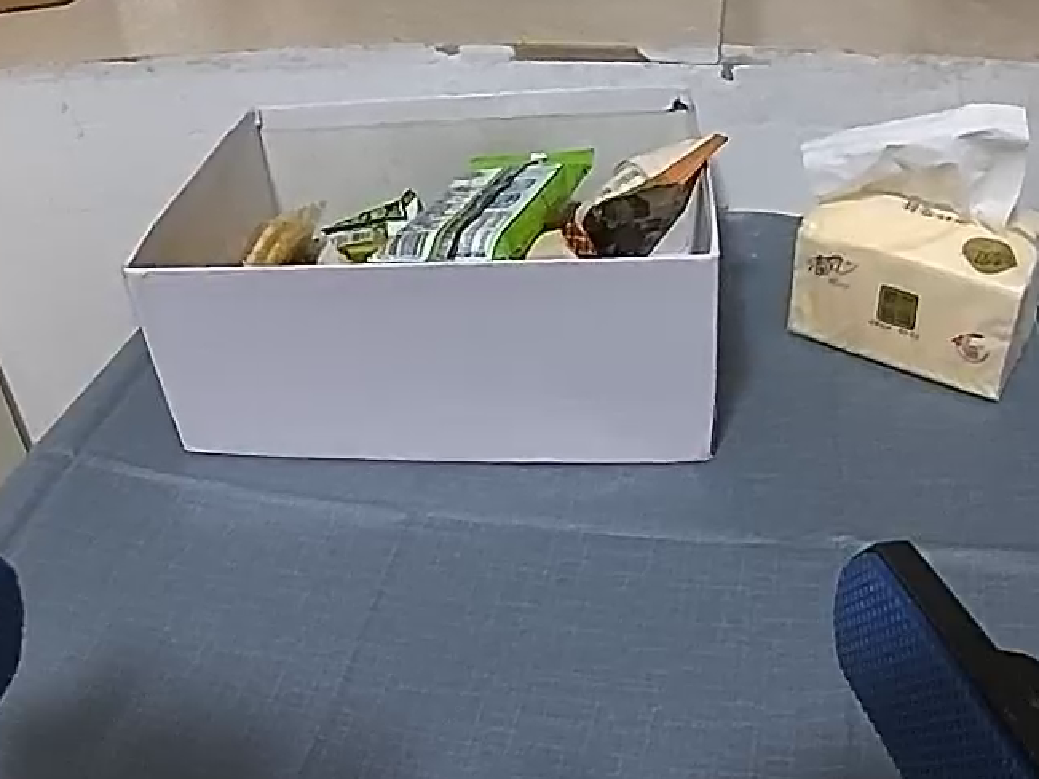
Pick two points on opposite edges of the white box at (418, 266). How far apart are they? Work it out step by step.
True size ~ 27.8 cm
Edges: (128, 266), (717, 266)
Size in pixels = 717 - 128 = 589 px
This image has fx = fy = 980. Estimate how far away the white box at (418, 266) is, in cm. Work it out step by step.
Distance from the camera = focal length * true size / size in pixels = 980 * 27.8 / 589 = 46.3 cm
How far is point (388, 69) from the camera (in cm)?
69.2
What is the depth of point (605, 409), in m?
0.462
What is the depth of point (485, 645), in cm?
39.6
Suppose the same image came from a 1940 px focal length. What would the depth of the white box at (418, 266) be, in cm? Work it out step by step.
Distance from the camera = focal length * true size / size in pixels = 1940 * 27.8 / 589 = 91.6 cm
